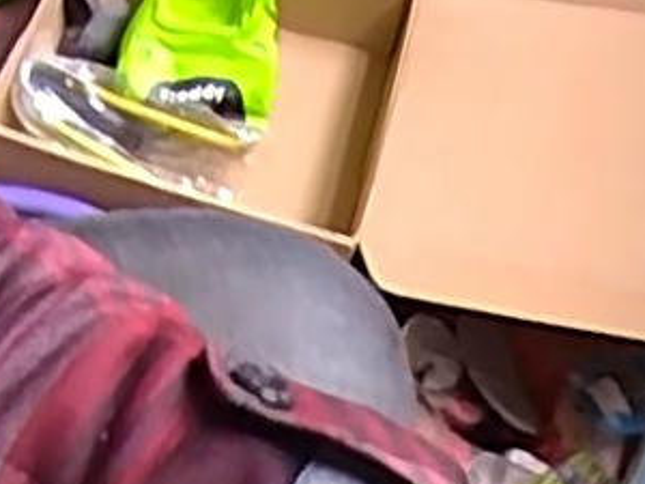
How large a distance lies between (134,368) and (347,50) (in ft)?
2.838

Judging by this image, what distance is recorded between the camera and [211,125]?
976 millimetres

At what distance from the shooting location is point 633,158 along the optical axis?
3.190ft

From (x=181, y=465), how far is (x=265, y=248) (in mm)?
130

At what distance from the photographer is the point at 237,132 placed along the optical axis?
97.7 centimetres

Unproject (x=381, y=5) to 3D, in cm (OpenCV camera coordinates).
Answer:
(4.9, -19.7, 112.9)

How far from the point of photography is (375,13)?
1.137m

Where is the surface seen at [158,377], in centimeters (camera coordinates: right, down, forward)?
(-4.1, 3.3, 33.2)

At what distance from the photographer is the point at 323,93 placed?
3.954 feet

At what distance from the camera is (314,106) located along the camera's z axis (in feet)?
3.984

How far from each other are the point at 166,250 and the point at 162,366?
9.6 cm

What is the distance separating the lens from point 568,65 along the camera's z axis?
103.6 cm

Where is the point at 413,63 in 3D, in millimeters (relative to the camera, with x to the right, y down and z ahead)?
(72, -141, 1071)

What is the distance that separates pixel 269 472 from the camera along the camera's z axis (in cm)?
31.2

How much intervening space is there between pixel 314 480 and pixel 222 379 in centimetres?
3.5

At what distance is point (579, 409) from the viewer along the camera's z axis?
0.971 metres
